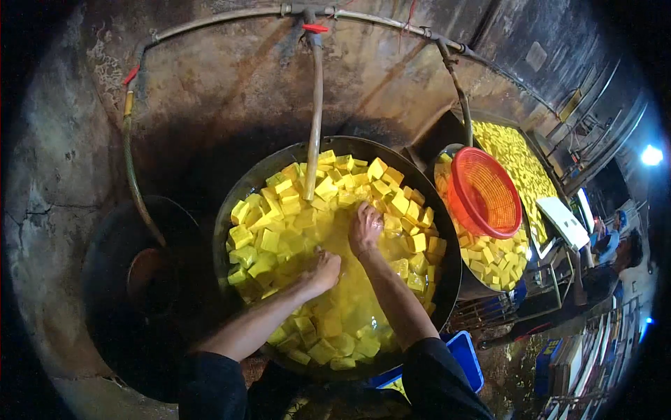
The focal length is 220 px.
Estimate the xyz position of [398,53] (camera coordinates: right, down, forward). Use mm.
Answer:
(283, -701, 733)

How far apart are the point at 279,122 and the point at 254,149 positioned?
0.622ft

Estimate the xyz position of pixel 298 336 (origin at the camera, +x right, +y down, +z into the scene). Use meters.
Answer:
(-0.078, 0.270, 0.409)

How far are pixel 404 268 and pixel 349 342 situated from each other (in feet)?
0.740

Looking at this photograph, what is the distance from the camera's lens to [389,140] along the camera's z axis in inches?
51.53

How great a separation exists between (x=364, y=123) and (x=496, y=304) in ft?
5.043

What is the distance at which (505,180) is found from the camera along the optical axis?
1.854 feet

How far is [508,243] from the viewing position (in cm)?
58.9

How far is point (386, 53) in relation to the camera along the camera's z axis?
2.392 ft

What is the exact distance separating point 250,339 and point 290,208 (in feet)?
1.113

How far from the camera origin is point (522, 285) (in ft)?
3.777

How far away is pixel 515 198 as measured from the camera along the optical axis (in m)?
0.534

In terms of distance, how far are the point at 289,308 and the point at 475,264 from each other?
0.536 meters

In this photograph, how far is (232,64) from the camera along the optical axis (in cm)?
59.2

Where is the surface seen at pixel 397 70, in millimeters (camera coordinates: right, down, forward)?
(297, -665, 825)

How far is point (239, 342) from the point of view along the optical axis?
0.799 feet

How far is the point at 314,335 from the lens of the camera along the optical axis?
0.412 m

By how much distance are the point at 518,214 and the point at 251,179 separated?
2.670ft
